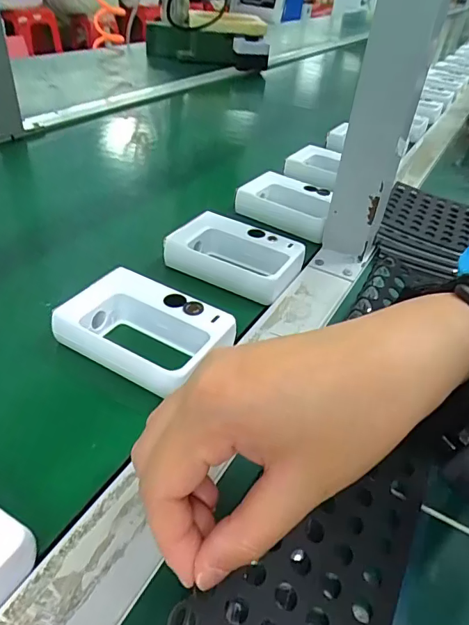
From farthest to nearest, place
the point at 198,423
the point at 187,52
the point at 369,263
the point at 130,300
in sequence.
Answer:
the point at 187,52 > the point at 369,263 > the point at 130,300 > the point at 198,423

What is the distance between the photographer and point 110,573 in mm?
181

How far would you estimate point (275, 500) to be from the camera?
148 mm

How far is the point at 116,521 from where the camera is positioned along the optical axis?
0.645 feet

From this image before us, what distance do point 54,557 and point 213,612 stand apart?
0.070m

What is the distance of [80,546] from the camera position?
18.8 centimetres

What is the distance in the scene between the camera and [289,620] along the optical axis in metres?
0.167

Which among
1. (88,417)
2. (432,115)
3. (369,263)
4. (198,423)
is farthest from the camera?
(432,115)

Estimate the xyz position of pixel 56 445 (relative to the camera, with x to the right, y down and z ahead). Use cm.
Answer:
(-9.2, 6.9, 23.2)

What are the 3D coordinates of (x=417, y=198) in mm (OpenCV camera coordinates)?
(186, -116, 457)

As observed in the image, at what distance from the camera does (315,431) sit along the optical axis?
0.141m

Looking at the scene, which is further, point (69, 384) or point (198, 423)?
point (69, 384)

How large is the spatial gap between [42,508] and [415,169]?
21.78 inches

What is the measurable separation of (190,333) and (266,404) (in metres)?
0.145

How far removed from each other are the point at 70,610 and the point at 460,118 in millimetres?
883

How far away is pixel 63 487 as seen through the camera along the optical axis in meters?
0.215

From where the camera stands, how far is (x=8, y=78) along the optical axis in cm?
46.3

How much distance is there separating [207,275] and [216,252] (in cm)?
3.7

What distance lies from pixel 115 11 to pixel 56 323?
730 mm

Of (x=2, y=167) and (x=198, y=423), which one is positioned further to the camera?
(x=2, y=167)

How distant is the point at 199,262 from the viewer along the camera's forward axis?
1.118 ft

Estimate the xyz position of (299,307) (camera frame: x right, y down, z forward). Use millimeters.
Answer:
(48, -3, 329)

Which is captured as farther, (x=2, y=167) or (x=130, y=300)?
(x=2, y=167)
